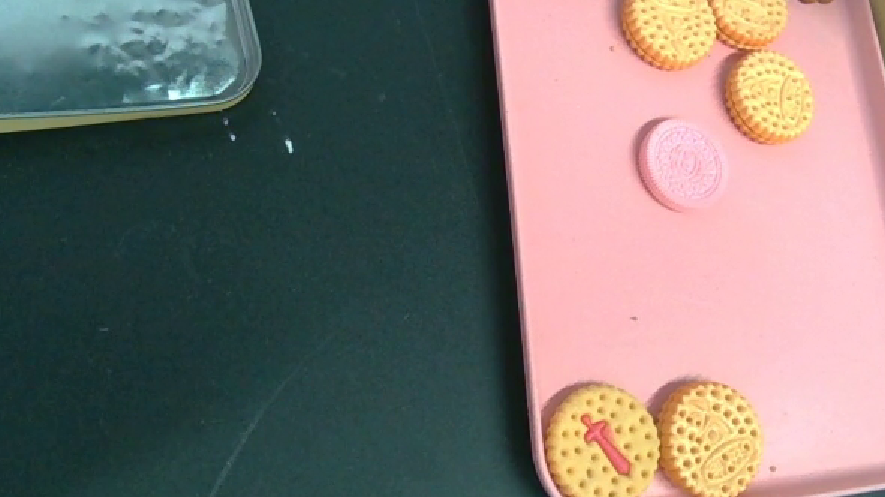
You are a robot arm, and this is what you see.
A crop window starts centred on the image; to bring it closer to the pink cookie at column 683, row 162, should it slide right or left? right
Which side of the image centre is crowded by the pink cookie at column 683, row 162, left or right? right
